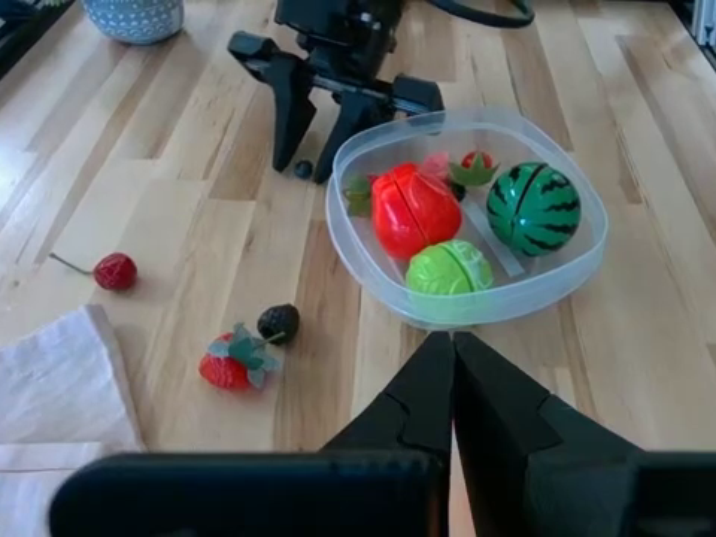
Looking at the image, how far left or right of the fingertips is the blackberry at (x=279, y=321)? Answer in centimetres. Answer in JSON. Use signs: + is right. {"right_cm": -9.4}
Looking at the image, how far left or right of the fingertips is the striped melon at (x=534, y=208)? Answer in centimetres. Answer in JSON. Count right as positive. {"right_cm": 6.3}
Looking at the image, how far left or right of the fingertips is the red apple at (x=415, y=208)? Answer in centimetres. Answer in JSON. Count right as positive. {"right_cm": -1.1}
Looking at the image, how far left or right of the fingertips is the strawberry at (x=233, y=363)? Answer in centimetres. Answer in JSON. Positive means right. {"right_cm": -11.4}
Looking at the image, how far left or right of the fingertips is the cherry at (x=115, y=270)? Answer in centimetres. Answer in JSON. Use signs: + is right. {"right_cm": -20.7}
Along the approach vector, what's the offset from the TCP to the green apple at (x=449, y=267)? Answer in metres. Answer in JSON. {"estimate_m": 0.173}
